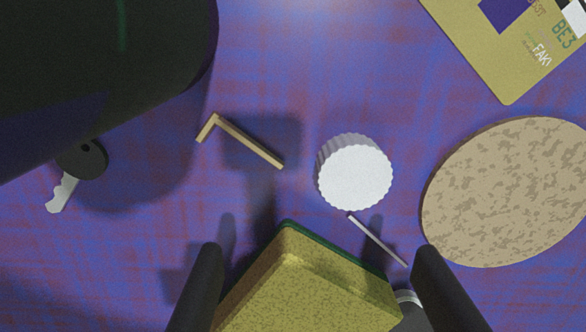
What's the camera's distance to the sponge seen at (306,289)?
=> It's about 127 mm away.
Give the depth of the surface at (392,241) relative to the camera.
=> 152 mm or so.
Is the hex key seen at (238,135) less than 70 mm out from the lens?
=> no
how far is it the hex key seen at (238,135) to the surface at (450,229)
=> They're about 117 mm apart.
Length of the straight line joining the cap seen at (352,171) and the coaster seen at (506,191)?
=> Straight line: 81 mm.
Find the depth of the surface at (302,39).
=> 110 mm or so.
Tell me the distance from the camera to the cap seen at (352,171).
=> Estimated at 117 mm.
